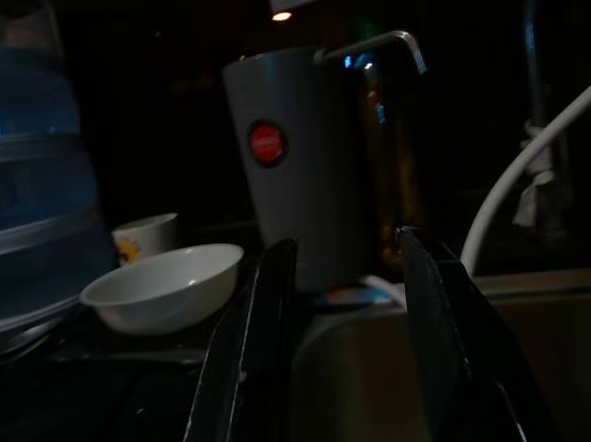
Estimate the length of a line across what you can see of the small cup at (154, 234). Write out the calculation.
Real size ~ 7.9 cm
Edge pixels: (117, 246), (177, 228)
Apparent size = sqrt((177 - 117)**2 + (246 - 228)**2) = 63 px
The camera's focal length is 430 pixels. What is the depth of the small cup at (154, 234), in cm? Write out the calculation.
Depth = focal length * real size / apparent size = 430 * 7.9 / 63 = 53.9 cm
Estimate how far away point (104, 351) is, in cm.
38.6
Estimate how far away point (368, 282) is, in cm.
46.2
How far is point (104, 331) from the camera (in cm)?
42.8
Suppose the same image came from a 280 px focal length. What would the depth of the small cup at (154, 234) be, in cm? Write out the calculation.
Depth = focal length * real size / apparent size = 280 * 7.9 / 63 = 35.1 cm
